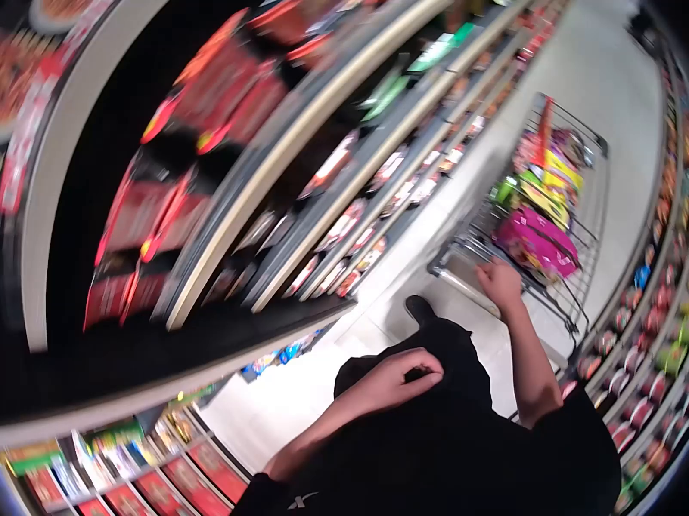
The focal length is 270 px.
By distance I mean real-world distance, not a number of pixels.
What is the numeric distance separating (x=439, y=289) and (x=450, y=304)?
120 mm

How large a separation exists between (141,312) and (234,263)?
23.9cm

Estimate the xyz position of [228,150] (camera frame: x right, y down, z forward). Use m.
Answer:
(-0.155, -0.148, 0.315)

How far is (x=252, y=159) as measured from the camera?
36.8 cm

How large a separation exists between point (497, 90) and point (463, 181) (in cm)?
56.3

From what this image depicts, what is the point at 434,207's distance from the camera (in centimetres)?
137.2

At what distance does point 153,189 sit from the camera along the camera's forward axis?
257mm

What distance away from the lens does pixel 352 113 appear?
522 millimetres

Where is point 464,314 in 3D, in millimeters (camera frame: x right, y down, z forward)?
(738, 343, 1478)

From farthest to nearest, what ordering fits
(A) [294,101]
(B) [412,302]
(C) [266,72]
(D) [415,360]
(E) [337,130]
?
(B) [412,302] > (E) [337,130] > (D) [415,360] > (A) [294,101] > (C) [266,72]

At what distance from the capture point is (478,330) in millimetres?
1507

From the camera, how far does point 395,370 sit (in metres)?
0.38

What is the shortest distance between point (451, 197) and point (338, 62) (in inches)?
47.75

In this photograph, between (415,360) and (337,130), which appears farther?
(337,130)

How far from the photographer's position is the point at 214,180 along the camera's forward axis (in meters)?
0.33

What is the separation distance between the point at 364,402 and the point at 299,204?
484 mm

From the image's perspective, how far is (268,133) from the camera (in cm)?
35.0

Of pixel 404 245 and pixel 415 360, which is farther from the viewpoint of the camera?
pixel 404 245

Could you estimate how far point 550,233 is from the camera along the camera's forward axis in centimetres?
56.4

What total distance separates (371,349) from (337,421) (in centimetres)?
125.3

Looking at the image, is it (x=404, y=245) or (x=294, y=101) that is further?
(x=404, y=245)

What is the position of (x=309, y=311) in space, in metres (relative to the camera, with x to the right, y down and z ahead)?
(-0.141, 0.219, 1.064)

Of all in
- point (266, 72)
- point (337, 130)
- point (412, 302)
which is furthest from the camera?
point (412, 302)
